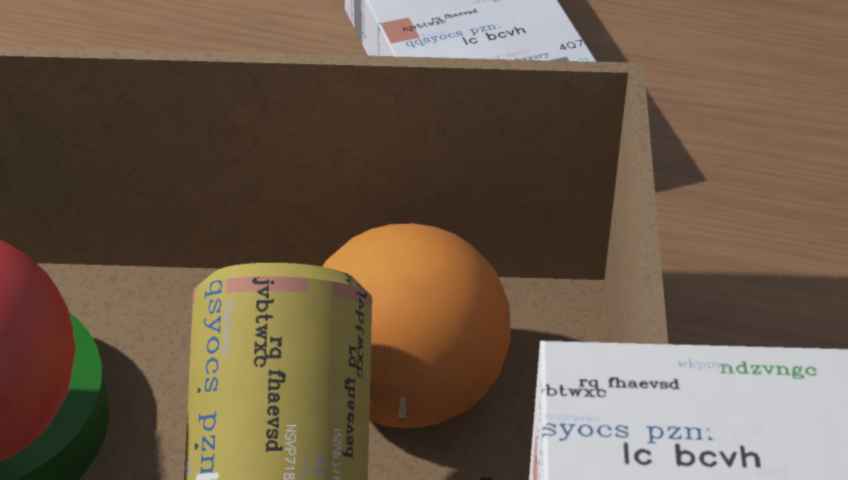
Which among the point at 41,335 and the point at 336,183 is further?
the point at 336,183

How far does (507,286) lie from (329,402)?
200mm

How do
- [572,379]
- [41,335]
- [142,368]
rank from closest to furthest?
1. [572,379]
2. [41,335]
3. [142,368]

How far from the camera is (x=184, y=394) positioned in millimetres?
710

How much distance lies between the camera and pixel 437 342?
0.65 metres

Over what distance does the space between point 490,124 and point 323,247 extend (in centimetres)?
10.1

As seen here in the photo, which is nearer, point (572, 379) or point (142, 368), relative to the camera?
point (572, 379)

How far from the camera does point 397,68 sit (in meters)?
0.68

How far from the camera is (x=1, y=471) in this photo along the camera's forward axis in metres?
0.65

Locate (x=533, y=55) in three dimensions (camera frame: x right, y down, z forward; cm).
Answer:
(5.2, -8.8, 82.0)

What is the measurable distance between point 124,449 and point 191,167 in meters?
0.12

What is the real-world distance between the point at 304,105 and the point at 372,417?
0.13 metres

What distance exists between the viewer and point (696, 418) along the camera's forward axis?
12.64 inches

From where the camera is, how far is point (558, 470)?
12.29 inches

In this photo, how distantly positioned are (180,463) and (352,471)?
133 mm

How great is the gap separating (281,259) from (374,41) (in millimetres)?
149

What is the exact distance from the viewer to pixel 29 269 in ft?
1.85

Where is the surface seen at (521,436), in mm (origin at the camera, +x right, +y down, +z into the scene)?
(39, 79, 696)

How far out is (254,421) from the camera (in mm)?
563

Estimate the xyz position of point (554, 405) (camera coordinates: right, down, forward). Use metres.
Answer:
(0.024, 0.031, 0.323)

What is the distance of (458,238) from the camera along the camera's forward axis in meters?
0.68

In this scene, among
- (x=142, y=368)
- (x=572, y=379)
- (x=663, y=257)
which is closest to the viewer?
(x=572, y=379)
